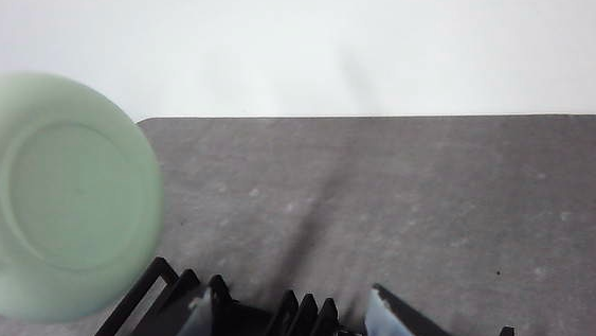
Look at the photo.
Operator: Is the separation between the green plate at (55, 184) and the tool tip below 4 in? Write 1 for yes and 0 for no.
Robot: 0
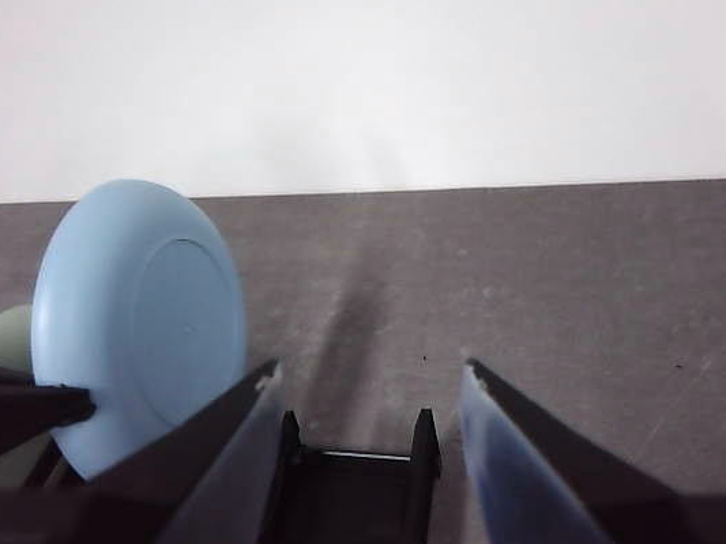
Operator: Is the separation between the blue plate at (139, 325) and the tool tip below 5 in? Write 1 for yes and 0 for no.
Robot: 0
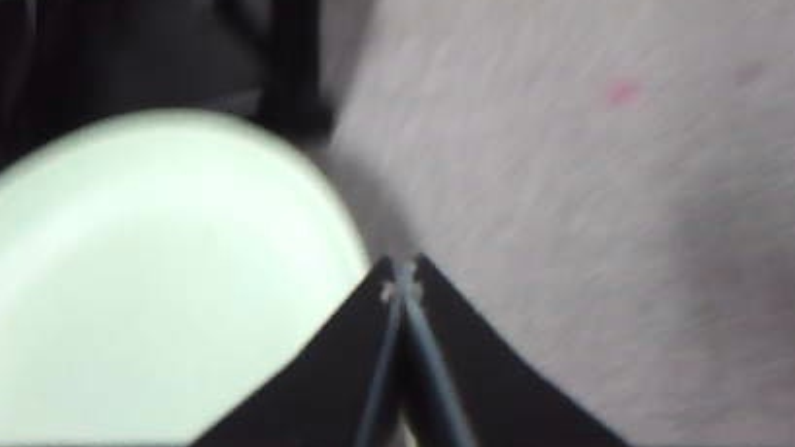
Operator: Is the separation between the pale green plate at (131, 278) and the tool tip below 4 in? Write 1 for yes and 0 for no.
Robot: 0
